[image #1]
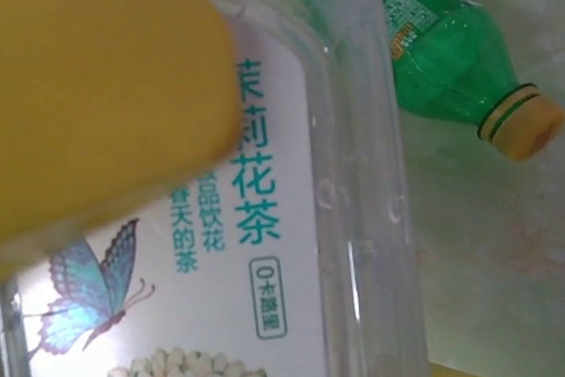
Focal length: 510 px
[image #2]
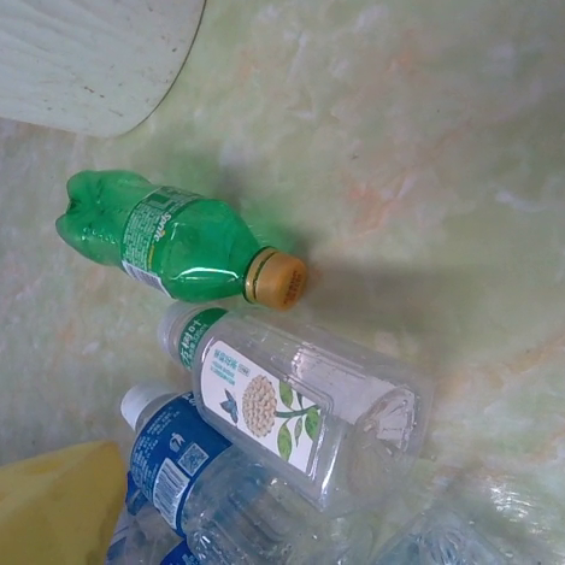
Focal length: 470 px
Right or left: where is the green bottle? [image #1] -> right
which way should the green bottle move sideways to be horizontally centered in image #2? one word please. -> right
